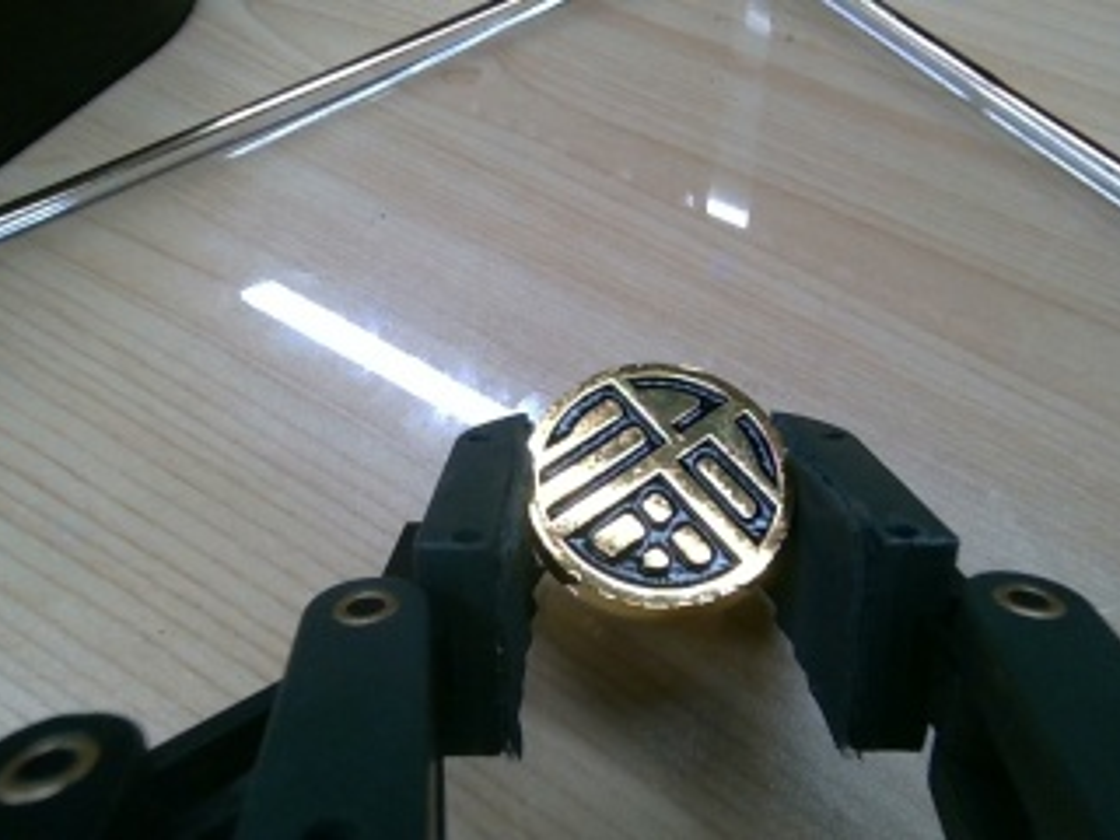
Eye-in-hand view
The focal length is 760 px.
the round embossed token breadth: 0.03 meters
